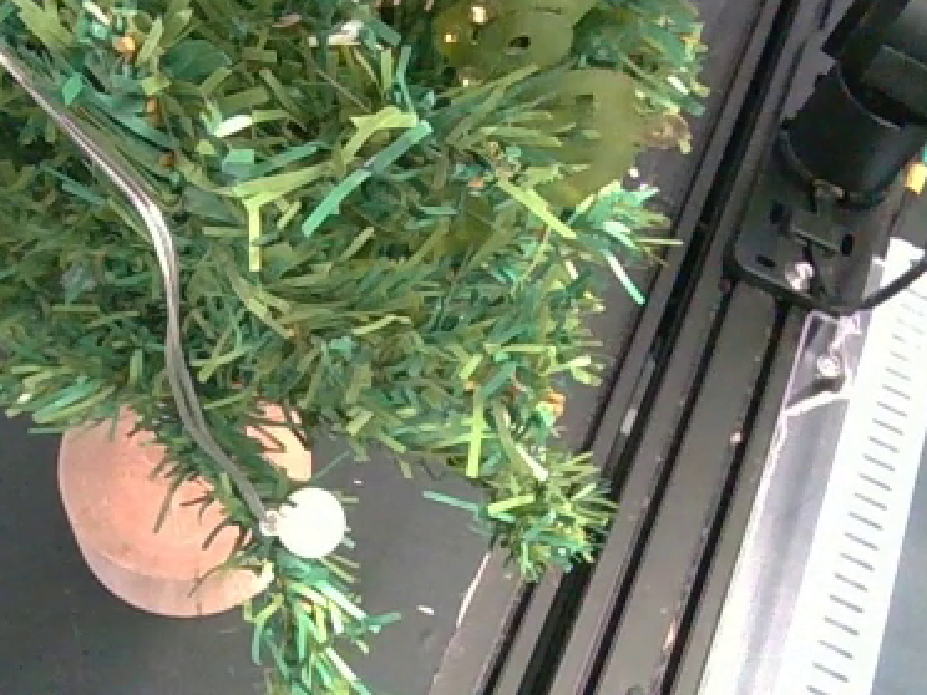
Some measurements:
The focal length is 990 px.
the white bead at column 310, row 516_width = 0.016 meters
